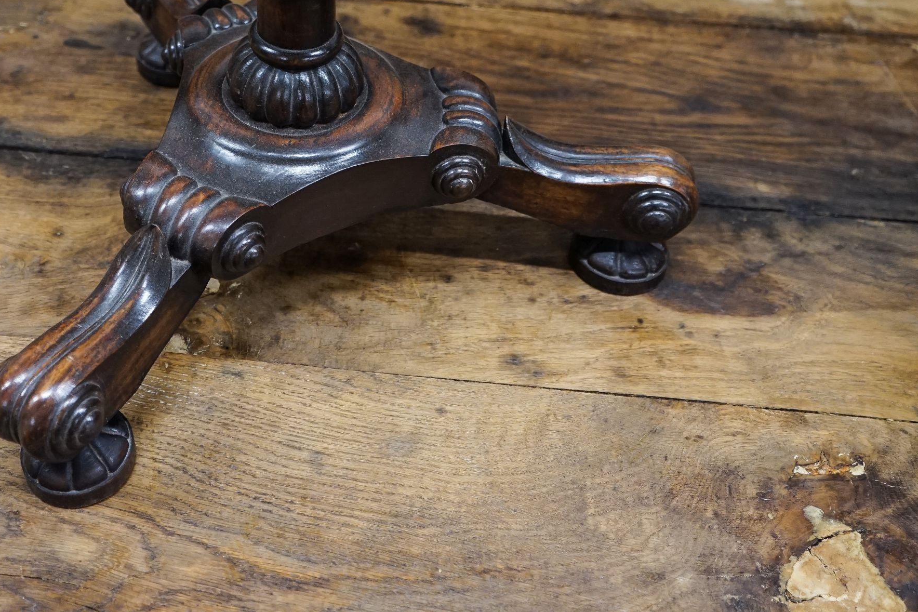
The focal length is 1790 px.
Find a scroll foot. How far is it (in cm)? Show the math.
Pixel: (91, 375)
Opposite edges: (31, 488), (165, 238)
Apparent size = √((165 - 31)² + (488 - 238)²) = 284 px
Real size ≈ 14.5 cm
Depth = focal length · real size / apparent size = 1790 · 14.5 / 284 = 91.4 cm
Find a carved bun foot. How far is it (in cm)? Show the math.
Pixel: (84, 469)
Opposite edges: (35, 492), (133, 446)
Apparent size = √((133 - 35)² + (492 - 446)²) = 108 px
Real size ≈ 5.6 cm
Depth = focal length · real size / apparent size = 1790 · 5.6 / 108 = 92.8 cm
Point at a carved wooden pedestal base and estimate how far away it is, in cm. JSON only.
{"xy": [287, 205], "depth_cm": 98.4}
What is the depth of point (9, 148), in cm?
115.1
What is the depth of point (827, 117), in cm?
119.4
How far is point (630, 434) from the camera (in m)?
0.967
